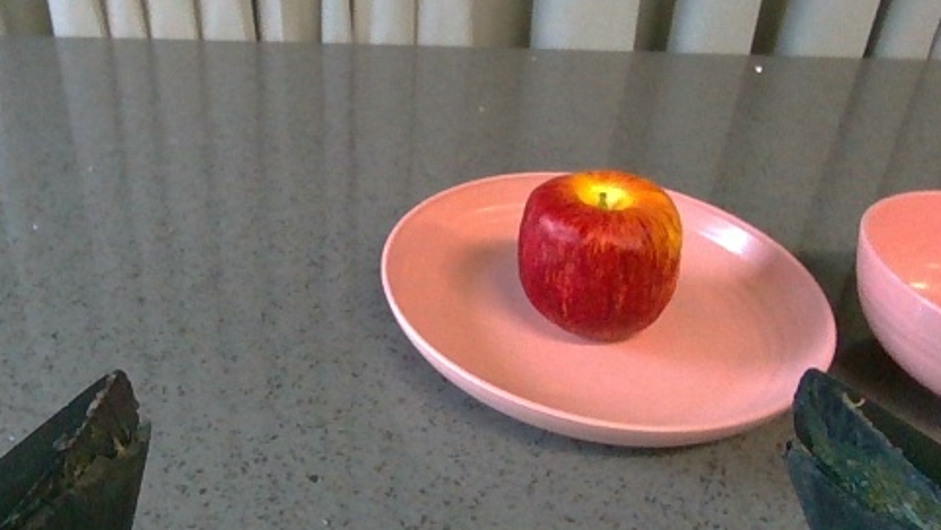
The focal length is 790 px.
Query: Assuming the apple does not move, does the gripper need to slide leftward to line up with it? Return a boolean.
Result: false
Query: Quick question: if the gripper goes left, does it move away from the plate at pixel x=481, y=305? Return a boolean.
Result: true
